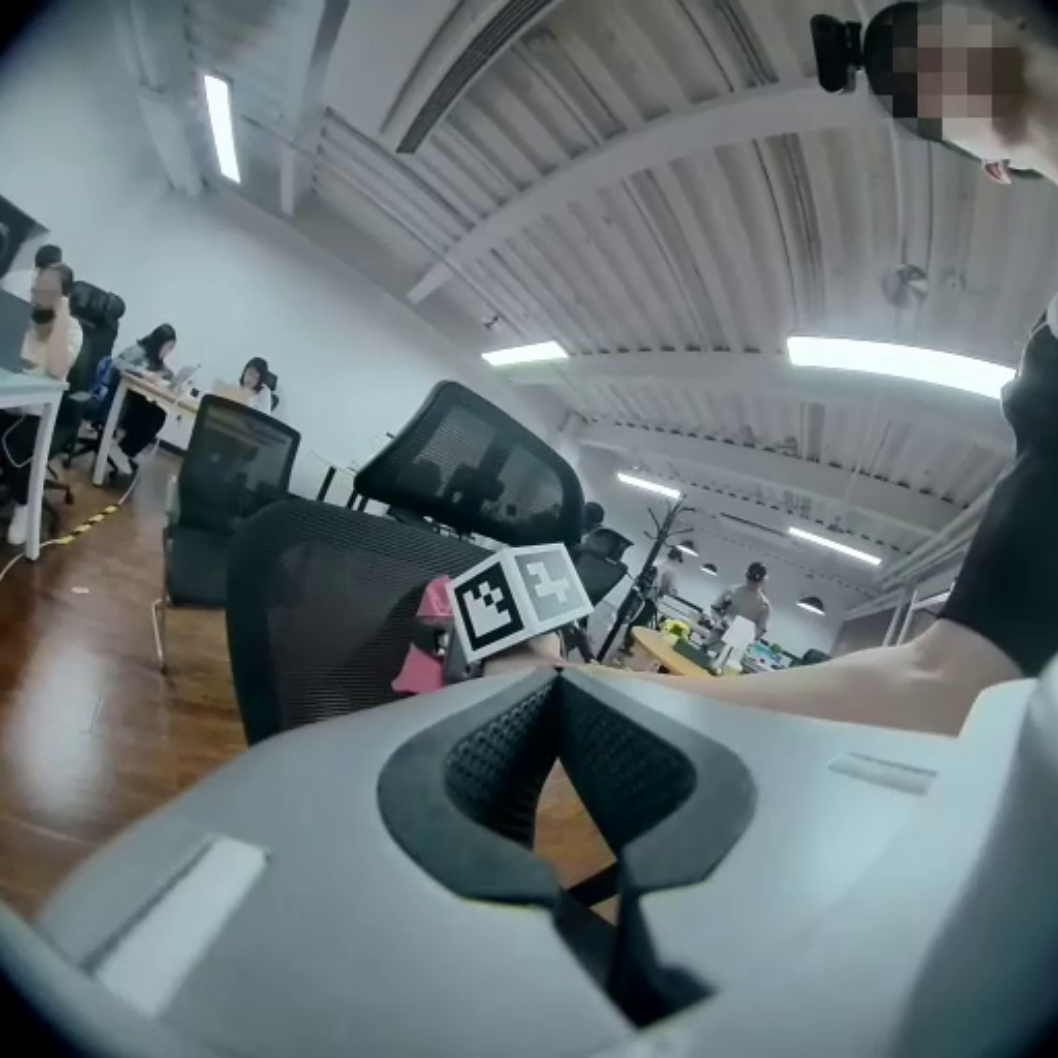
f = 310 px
### How wide does the backrest seen at (503, 486) measure, in centimetres? No need to be exact.
17

### how far away is the backrest seen at (503, 486) from the camera in this shot
Report lengths in centimetres. No need to be exact.
44

